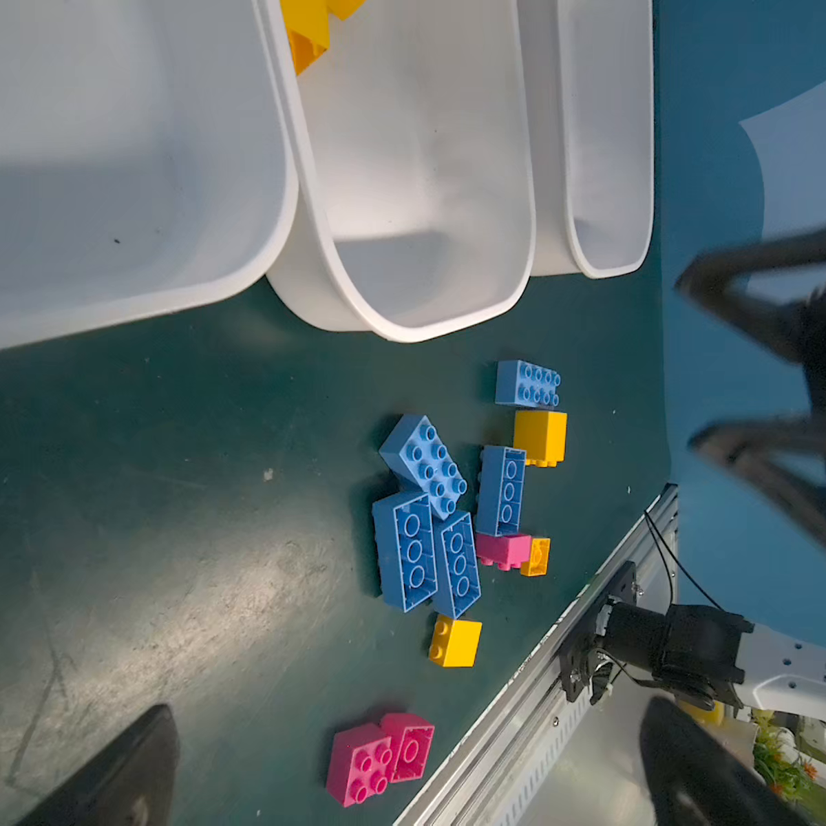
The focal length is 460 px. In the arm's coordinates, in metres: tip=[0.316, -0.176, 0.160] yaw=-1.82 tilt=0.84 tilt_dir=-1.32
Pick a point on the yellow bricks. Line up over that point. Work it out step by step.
Yellow bricks: at (310, 28)
Spot straight below the gripper: (157, 554)
Error right in the picture ≈ 0.055 m
Error up in the picture ≈ 0.201 m
Picture right, in the arm's axes = (cos(yaw), sin(yaw)) = (cos(-1.82), sin(-1.82)) = (-0.247, -0.969)
Picture up, in the arm's axes = (-sin(yaw), cos(yaw)) = (0.969, -0.247)
Move = error right × picture right + error up × picture up = 0.055 × (-0.247, -0.969) + 0.201 × (0.969, -0.247) = (0.181, -0.103) m
Goal = tip + move = (0.316, -0.176) + (0.181, -0.103) = (0.497, -0.279) m
Length of the move = √(0.181² + (-0.103)²) = 0.208 m
Lined up before the move (within 0.02 m)? 0.208 ≥ 0.02, so no
